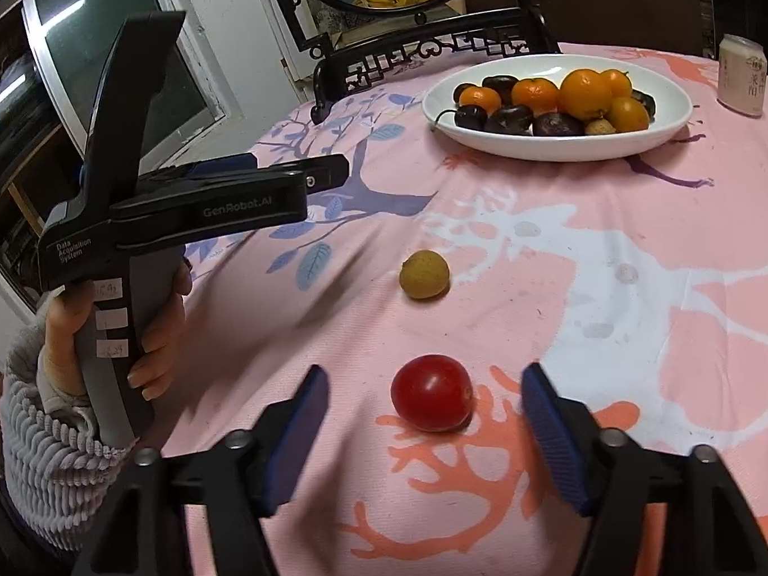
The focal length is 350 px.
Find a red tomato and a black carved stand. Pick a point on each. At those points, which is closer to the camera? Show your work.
Red tomato: pixel (433, 389), depth ≈ 12.1 cm
Black carved stand: pixel (504, 32), depth ≈ 41.8 cm
Compare the depths: 12.1 < 41.8
Closer: red tomato
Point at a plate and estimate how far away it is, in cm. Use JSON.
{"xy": [673, 103], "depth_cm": 22.5}
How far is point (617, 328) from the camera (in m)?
0.140
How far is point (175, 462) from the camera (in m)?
0.065
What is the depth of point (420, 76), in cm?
49.5
